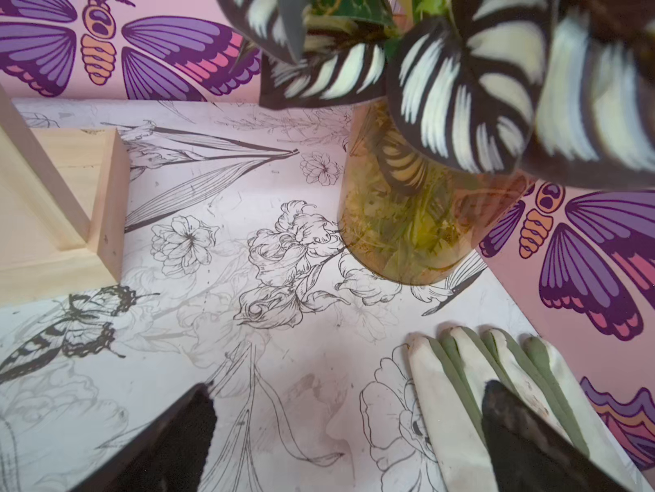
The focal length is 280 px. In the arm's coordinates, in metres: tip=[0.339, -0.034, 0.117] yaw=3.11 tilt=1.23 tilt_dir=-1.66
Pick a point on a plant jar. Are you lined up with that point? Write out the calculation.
Plant jar: at (419, 210)
Where the gripper would land if lowered straight down: (317, 456)
Offset right in the picture ≈ 0.059 m
Offset up in the picture ≈ 0.132 m
Picture right, in the arm's axes = (cos(yaw), sin(yaw)) = (cos(3.11), sin(3.11)) = (-1.000, 0.032)
Picture up, in the arm's axes = (-sin(yaw), cos(yaw)) = (-0.032, -1.000)
Move = offset right × picture right + offset up × picture up = 0.059 × (-1.000, 0.032) + 0.132 × (-0.032, -1.000) = (-0.063, -0.130) m
Target = tip + move = (0.339, -0.034) + (-0.063, -0.130) = (0.276, -0.164) m
Distance to move = √((-0.063)² + (-0.130)²) = 0.144 m
Lined up (within 0.02 m)? 0.144 ≥ 0.02, so no
